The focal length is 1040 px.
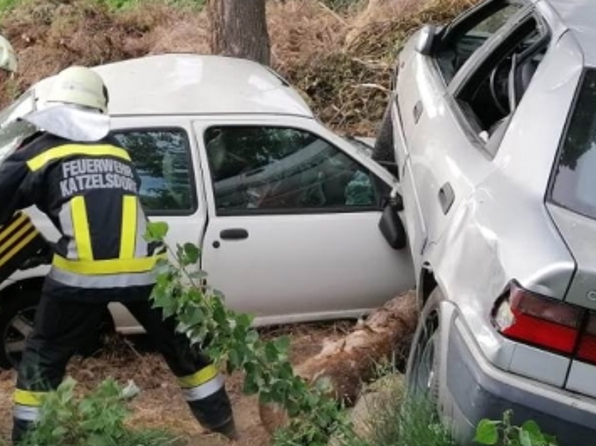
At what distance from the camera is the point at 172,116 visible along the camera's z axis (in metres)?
5.41

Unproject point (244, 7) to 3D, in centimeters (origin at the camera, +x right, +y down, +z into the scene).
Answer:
(-40, -159, 767)

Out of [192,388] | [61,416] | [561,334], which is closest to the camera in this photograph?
[561,334]

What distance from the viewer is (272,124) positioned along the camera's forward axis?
18.2 feet

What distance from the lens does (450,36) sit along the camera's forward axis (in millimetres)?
5934

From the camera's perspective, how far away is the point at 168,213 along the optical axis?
5310 millimetres

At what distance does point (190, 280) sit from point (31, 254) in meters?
1.22

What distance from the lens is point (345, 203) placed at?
224 inches

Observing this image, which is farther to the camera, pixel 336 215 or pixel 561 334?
pixel 336 215

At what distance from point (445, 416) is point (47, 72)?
7461 mm

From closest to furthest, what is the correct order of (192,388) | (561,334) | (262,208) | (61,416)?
(561,334) < (61,416) < (192,388) < (262,208)

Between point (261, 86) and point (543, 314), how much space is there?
10.5ft

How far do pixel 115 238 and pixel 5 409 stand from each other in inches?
50.0

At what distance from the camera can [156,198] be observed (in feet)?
17.5

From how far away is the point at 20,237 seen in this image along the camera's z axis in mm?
4870

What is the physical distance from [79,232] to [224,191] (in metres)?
1.36

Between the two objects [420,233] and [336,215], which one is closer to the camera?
[420,233]

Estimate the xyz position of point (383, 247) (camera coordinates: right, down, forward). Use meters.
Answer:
(0.46, 0.13, 5.77)

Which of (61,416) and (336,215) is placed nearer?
(61,416)

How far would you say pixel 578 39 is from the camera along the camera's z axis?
4.10 m

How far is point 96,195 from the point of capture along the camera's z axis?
424 centimetres

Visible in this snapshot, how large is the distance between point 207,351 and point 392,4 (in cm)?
724

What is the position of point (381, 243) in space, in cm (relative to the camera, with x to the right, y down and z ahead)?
(45, 11, 576)
